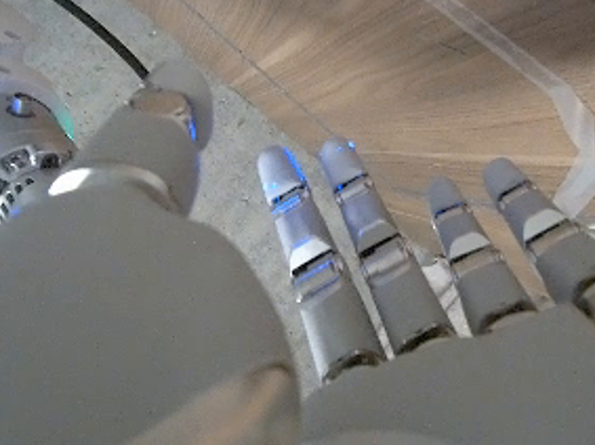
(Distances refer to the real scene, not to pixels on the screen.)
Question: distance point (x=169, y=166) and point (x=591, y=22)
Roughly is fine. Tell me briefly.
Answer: Just about 21cm.

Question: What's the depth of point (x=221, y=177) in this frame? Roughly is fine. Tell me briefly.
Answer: The camera is 87cm from point (x=221, y=177).

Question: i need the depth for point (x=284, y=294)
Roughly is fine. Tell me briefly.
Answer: Maybe 92cm.

